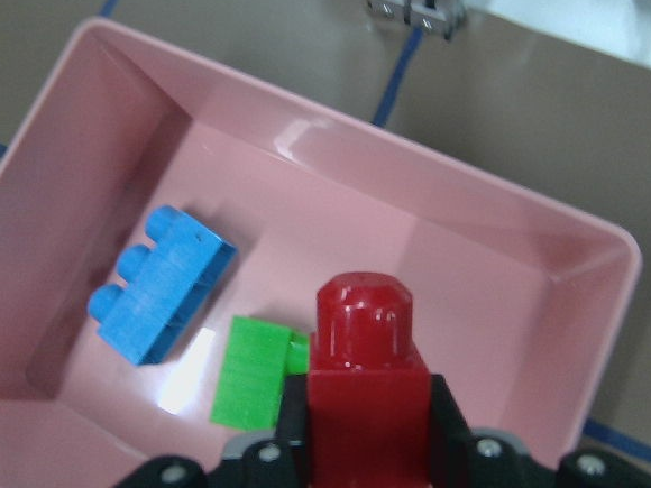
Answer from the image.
the blue block at x=172, y=275 size along longest axis: 3.7 inches
width of the blue block at x=172, y=275 in scene: 2.4 inches
more distant: the red block at x=369, y=376 or the blue block at x=172, y=275: the blue block
